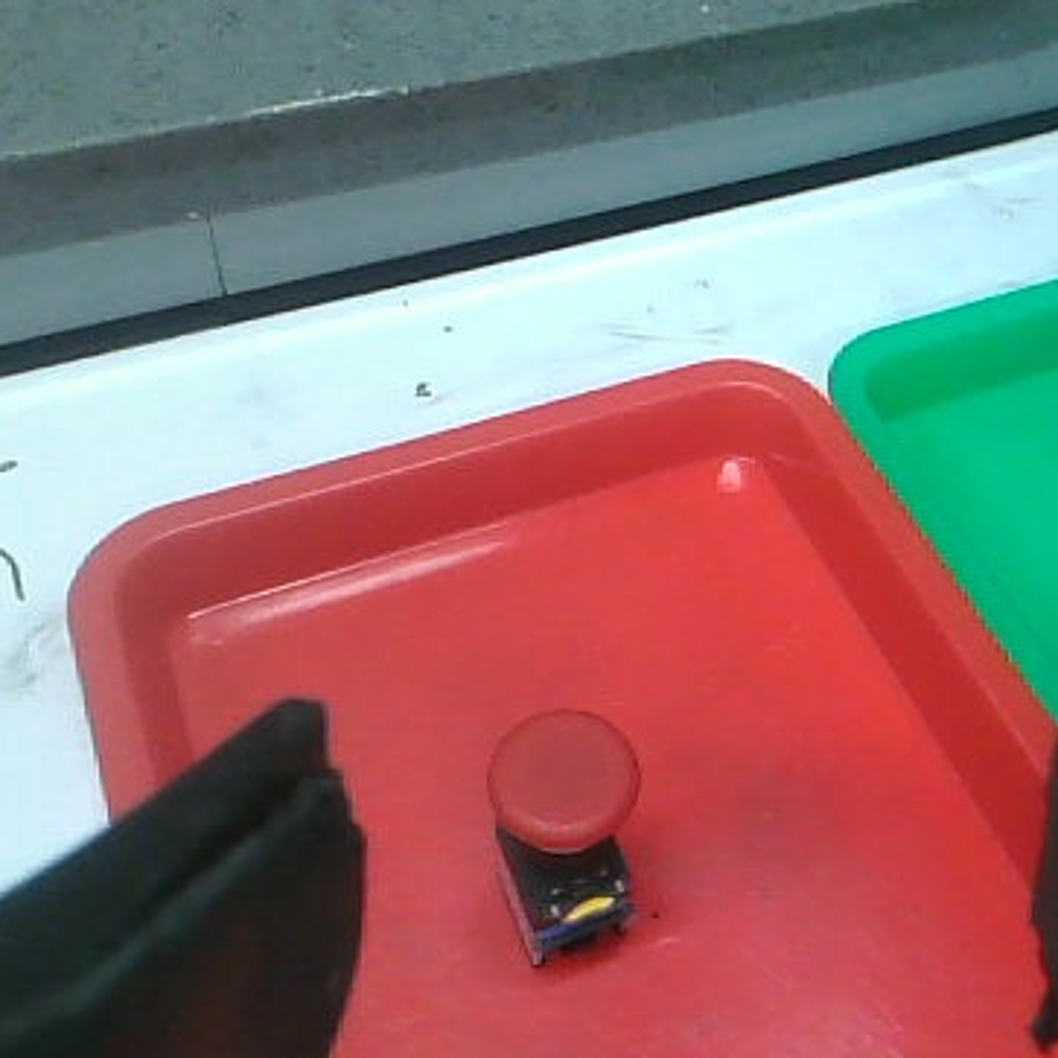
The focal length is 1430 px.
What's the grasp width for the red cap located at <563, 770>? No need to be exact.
0.04 meters
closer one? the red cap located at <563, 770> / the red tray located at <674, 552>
The red cap
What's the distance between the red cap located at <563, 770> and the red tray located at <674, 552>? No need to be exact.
0.15 meters
